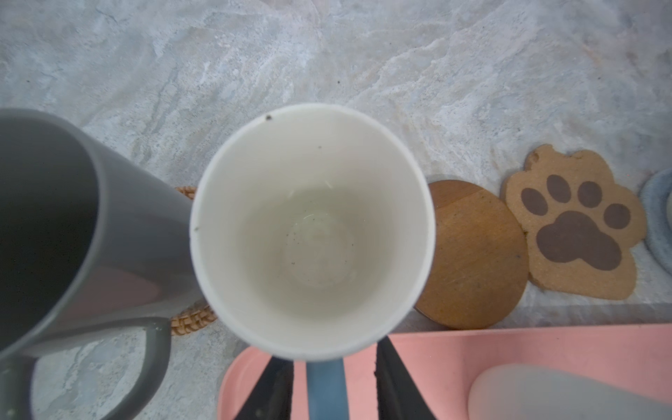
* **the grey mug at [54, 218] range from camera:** 115 millimeters
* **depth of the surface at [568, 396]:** 112 millimeters
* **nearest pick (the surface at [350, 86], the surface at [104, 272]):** the surface at [104, 272]
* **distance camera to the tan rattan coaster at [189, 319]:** 175 millimeters
